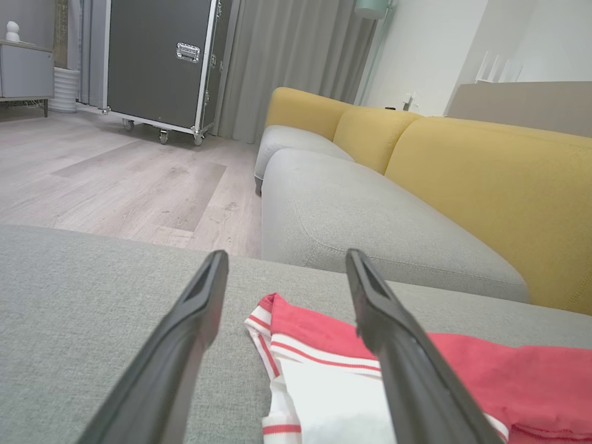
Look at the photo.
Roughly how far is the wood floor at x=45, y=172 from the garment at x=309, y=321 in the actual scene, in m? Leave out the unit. 1.58
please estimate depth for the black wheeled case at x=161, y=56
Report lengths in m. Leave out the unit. 2.10
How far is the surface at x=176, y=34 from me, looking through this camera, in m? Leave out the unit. 2.06
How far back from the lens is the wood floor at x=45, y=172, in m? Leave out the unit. 1.28
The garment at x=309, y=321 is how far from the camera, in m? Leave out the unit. 0.22
